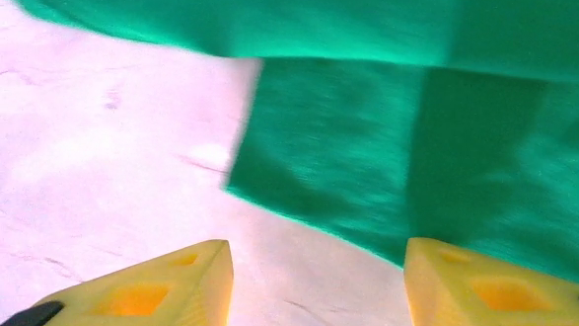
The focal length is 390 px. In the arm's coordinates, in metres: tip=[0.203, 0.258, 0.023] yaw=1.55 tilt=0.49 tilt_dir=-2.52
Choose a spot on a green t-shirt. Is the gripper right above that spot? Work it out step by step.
Green t-shirt: at (395, 161)
Spot straight below the gripper: (331, 239)
Offset right in the image ≈ 0.018 m
Offset up in the image ≈ 0.023 m
Image right, in the arm's axes = (cos(yaw), sin(yaw)) = (cos(1.55), sin(1.55)) = (0.021, 1.000)
Image up, in the arm's axes = (-sin(yaw), cos(yaw)) = (-1.000, 0.021)
Move = offset right × image right + offset up × image up = 0.018 × (0.021, 1.000) + 0.023 × (-1.000, 0.021) = (-0.023, 0.018) m
Goal = tip + move = (0.203, 0.258) + (-0.023, 0.018) = (0.180, 0.276) m
Length of the move = √((-0.023)² + 0.018²) = 0.029 m
Lined up (within 0.02 m)? 0.029 ≥ 0.02, so no
